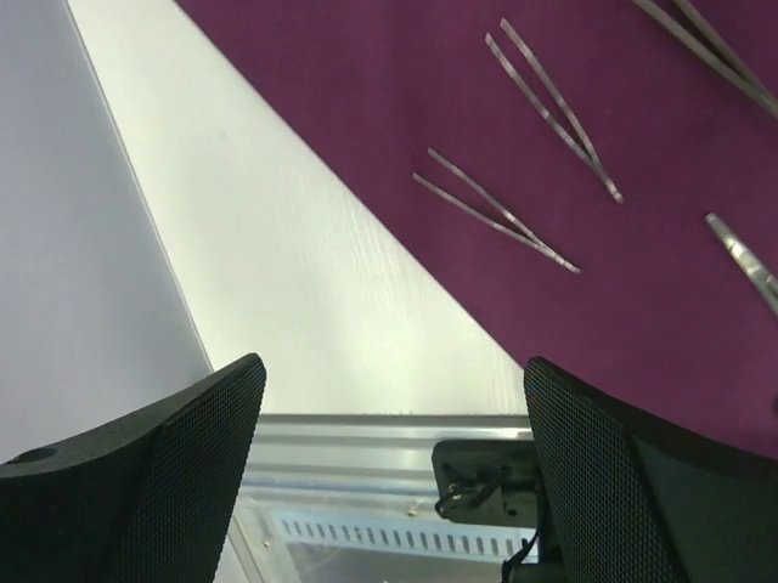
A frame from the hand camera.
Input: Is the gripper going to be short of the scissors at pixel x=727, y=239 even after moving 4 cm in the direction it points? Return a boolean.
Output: True
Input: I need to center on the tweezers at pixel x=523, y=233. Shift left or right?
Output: Right, no doubt.
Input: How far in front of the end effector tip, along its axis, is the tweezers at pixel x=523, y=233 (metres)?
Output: I'd say 0.107 m.
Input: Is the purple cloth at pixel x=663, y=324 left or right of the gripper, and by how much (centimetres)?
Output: Approximately 14.4 cm to the right.
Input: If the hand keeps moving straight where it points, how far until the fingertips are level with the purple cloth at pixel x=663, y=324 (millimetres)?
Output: 72 mm ahead.
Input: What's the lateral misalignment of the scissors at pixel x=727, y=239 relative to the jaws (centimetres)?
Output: 16.0 cm to the right, roughly.
